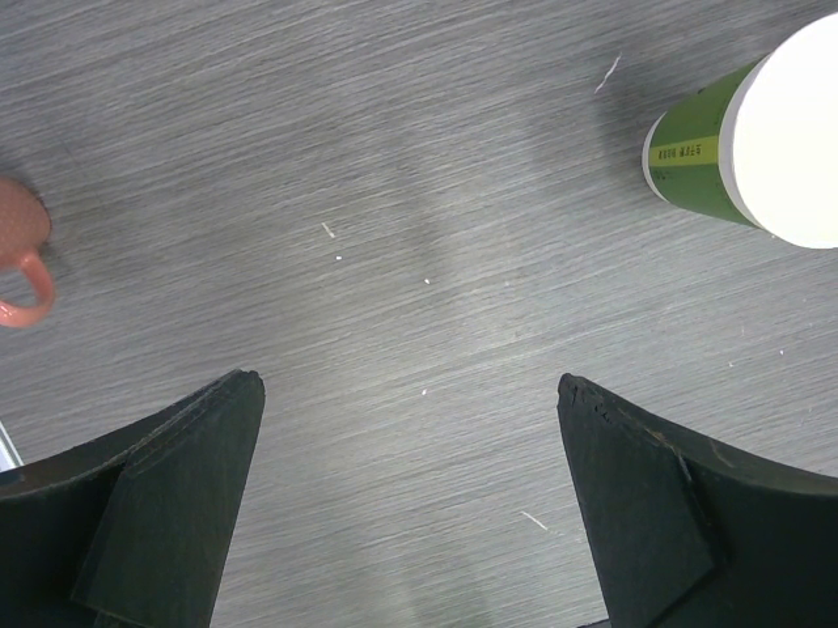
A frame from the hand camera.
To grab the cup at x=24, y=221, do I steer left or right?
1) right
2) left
2) left
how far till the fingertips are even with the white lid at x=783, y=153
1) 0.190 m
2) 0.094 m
2) 0.094 m
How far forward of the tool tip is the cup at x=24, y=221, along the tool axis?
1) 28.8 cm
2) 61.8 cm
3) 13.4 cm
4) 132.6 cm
3) 13.4 cm
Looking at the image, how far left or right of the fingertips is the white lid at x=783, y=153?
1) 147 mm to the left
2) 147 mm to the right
2) 147 mm to the right
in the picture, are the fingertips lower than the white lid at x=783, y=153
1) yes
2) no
1) yes
